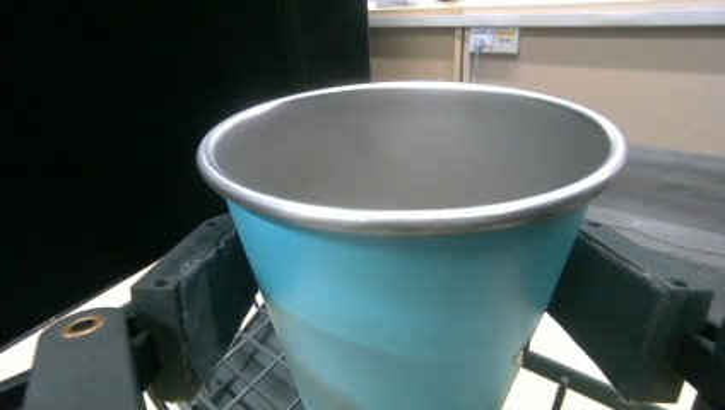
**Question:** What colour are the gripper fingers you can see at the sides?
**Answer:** Dark grey or black

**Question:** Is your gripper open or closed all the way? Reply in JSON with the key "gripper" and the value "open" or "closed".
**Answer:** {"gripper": "open"}

**Question:** Which is nearer to us in this shot, the blue tapered cup near (402, 257) or the spot at pixel (633, 94)?
**Answer:** blue tapered cup near (402, 257)

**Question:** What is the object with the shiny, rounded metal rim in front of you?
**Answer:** It is a tapered metal cup.

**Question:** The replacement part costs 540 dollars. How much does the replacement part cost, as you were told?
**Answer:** 540 dollars

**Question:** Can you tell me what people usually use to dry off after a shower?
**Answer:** A towel

